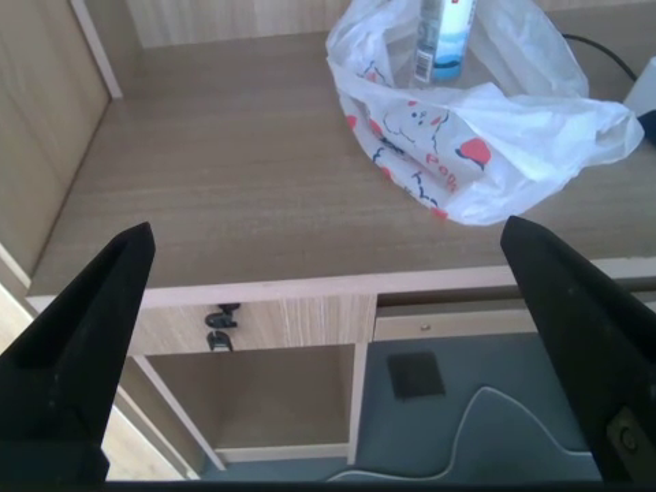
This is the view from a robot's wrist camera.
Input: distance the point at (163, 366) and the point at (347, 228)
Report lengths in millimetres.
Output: 343
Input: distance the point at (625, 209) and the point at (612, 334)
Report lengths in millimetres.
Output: 425
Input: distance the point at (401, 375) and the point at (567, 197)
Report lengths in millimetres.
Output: 716
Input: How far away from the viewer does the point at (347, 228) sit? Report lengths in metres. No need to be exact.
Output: 0.43
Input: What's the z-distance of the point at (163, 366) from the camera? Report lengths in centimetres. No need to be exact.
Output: 59
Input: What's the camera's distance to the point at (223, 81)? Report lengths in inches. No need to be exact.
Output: 23
